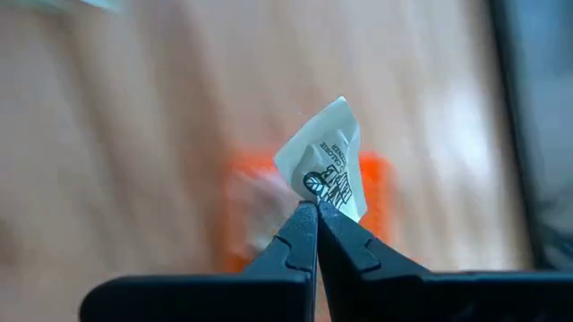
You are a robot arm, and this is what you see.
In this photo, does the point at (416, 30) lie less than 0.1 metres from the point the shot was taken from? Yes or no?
No.
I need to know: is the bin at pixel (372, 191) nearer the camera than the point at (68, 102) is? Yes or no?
No.
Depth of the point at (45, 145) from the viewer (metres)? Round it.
Approximately 0.18 metres.
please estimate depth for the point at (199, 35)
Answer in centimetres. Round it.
Approximately 21 centimetres.
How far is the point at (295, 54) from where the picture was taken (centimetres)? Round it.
Approximately 24 centimetres.
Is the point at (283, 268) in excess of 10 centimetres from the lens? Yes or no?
No.
